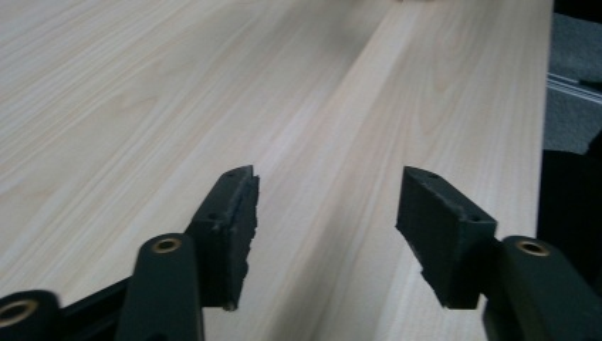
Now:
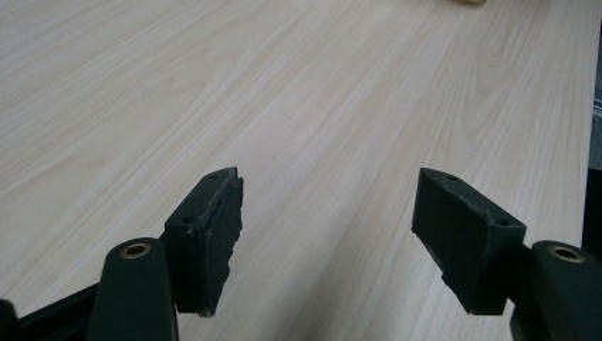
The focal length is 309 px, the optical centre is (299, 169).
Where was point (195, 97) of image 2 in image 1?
[147, 113]
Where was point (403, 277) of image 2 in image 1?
[362, 284]
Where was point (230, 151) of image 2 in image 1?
[184, 168]
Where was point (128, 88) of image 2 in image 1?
[76, 109]
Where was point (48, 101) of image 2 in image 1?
out of view
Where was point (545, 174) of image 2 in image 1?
[501, 165]
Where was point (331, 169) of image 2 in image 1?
[287, 178]
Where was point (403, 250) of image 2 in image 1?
[361, 256]
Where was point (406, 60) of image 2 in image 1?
[363, 59]
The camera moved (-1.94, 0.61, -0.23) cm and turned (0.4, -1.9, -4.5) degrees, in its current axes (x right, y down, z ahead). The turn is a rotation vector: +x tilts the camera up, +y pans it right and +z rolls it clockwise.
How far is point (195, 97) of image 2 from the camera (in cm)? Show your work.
In image 1: (147, 113)
Lens distortion: small
With the camera's turn undone = (147, 113) rotated by (-0.4, 1.9, 4.5) degrees = (164, 105)
Disparity in x = 164 − 195 = -31 px
Pixels from centre = 164 − 299 = -135 px
Depth = (focal length × move right − pixels from centre × move ahead) / disparity = (309 × (-1.94) − (-135) × (-0.23)) / (-31) = (-599.46 − 31.05) / (-31) = -630.51 / (-31) = 20.3 cm
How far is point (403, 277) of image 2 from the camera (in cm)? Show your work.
In image 1: (362, 284)
Lens distortion: small
With the camera's turn undone = (362, 284) rotated by (-0.4, 1.9, 4.5) degrees = (363, 292)
Disparity in x = 363 − 403 = -40 px
Pixels from centre = 363 − 299 = 64 px
Depth = (focal length × move right − pixels from centre × move ahead) / disparity = (309 × (-1.94) − 64 × (-0.23)) / (-40) = (-599.46 − (-14.72)) / (-40) = -584.74 / (-40) = 14.6 cm
